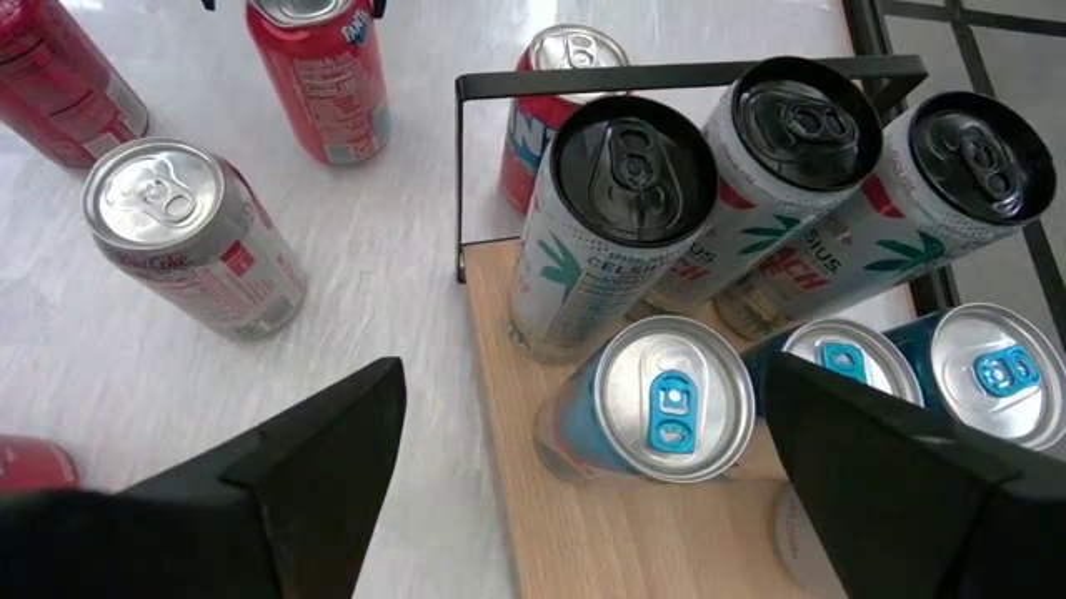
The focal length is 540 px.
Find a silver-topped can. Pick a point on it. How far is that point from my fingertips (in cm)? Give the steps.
Where the fingertips would meet: at (580, 391), depth ≈ 10.9 cm
Silver-topped can: at (187, 235), depth ≈ 22.0 cm
Ahead = object depth − fingertip depth = 22.0 − 10.9 = 11.1 cm
Right of the fingertips ≈ -15.0 cm
Down from the fingertips ≈ -4.4 cm
Distance = √(ahead² + right² + down²) = √(11.1² + (-15.0)² + (-4.4)²) = 19.2 cm
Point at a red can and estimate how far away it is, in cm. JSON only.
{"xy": [312, 34], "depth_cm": 27.0}
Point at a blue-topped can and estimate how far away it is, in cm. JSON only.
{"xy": [983, 356], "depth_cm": 18.7}
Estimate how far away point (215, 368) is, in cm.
32.2
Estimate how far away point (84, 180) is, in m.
0.351
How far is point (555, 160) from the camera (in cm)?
16.6
